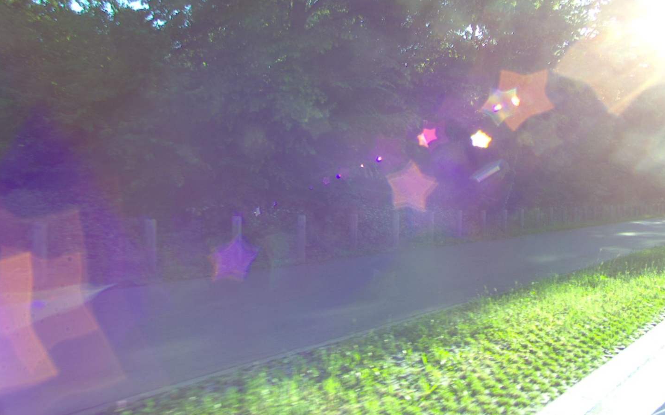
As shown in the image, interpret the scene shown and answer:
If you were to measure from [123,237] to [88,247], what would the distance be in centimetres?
67

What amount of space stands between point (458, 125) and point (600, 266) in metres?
6.67

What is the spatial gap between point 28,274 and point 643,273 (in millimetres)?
10305

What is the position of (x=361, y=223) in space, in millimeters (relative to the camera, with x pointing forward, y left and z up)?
(12358, -729, -396)

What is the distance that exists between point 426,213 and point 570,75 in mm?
7983

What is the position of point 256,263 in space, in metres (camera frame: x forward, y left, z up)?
(8.27, 1.37, -0.96)

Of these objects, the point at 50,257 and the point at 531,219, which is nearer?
the point at 50,257

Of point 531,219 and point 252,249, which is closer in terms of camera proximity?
point 252,249

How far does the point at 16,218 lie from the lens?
266 inches

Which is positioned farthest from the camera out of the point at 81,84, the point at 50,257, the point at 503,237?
the point at 503,237

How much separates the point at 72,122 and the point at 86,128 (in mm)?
1535

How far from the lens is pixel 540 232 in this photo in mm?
17211

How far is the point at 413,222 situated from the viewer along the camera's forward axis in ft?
44.0

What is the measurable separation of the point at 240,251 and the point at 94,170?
3405 mm

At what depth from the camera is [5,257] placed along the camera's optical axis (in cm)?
642

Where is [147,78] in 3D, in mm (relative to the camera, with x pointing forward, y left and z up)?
(7892, 3285, 2199)

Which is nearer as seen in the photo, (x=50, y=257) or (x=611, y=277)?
(x=50, y=257)

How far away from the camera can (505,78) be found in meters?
15.9

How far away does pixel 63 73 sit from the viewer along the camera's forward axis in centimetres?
897

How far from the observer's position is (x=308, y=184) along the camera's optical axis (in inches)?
418

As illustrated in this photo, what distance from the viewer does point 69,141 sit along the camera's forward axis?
8717 mm

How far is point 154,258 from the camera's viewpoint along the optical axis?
695cm

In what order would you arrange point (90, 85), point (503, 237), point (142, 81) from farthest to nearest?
point (503, 237)
point (90, 85)
point (142, 81)
